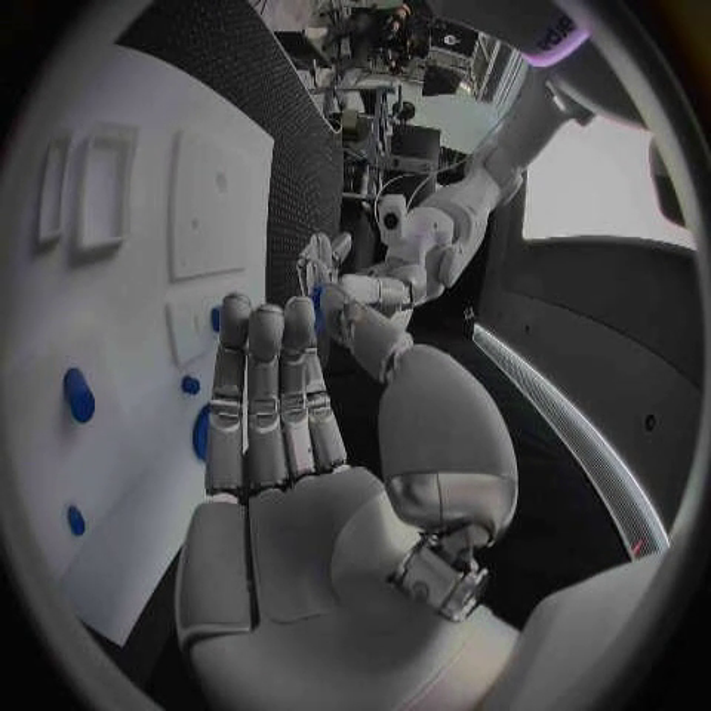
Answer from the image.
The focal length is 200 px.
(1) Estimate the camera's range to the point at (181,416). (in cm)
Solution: 14.8 centimeters
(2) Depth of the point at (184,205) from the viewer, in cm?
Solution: 11.3 centimeters
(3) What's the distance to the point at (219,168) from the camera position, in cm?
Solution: 13.5 centimeters
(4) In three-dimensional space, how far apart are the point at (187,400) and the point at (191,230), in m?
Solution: 0.125 meters
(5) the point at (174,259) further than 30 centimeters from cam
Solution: no
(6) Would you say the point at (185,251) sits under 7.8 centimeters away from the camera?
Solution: no
